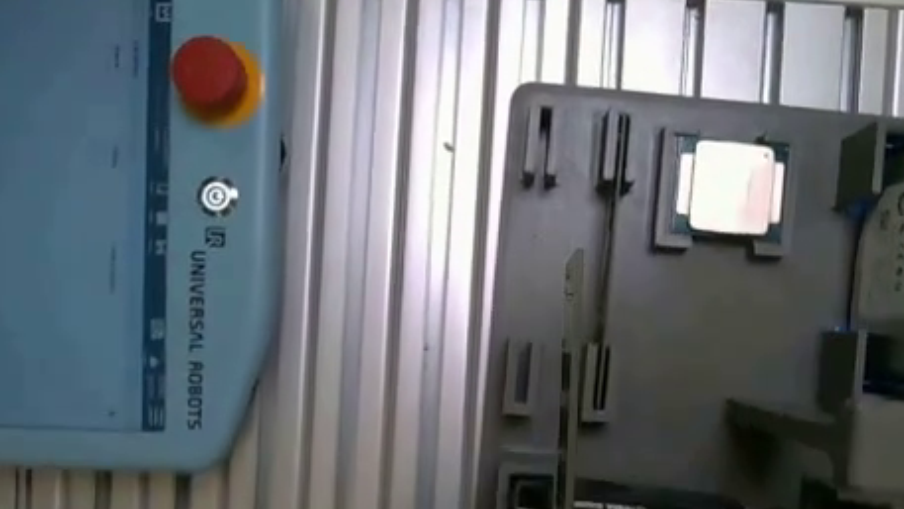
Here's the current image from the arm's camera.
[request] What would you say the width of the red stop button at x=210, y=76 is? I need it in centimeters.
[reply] It measures about 2.9 centimetres.
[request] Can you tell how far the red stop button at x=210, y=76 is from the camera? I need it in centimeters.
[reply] The red stop button at x=210, y=76 sits about 32.0 centimetres away.
